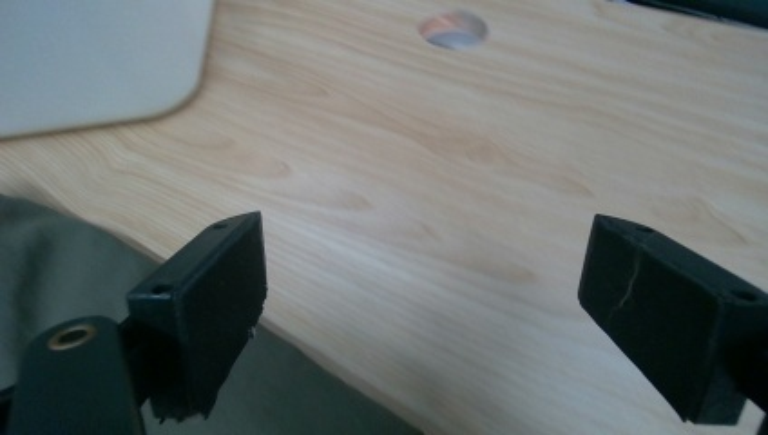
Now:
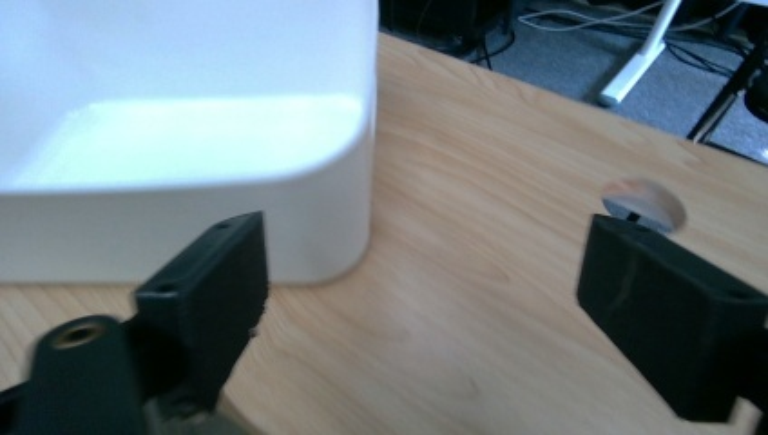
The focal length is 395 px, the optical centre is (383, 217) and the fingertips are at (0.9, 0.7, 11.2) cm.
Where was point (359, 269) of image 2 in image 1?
[194, 103]
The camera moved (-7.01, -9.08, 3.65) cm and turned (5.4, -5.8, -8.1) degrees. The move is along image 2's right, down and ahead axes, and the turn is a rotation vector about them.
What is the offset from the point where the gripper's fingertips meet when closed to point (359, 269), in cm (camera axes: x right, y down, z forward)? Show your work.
In image 1: (194, 103)
Lens distortion: small
Without the rotation = (194, 103) rotated by (-5.4, 5.8, 8.1) degrees = (259, 125)
Parallax in y = 125 - 269 = -144 px
Pixels from centre = 125 - 217 = -92 px
Depth = (focal length · move down - pixels from centre · move ahead) / parallax = (395 · (-9.08) - (-92) · 3.65) / (-144) = (-3586.6 - (-335.8)) / (-144) = -3250.8 / (-144) = 22.6 cm
Right of the camera = (x - centre x) · depth / focal length = (359 - 383) · 22.6 / 395 = -1.4 cm
Down from the camera = (y - centre y) · depth / focal length = (269 - 217) · 22.6 / 395 = 3.0 cm
From the fingertips = (right, down, depth) - fingertips = (-1.4, 3.0, 22.6) - (0.9, 0.7, 11.2) = (-2.3, 2.3, 11.4) cm
Between the fingers? no
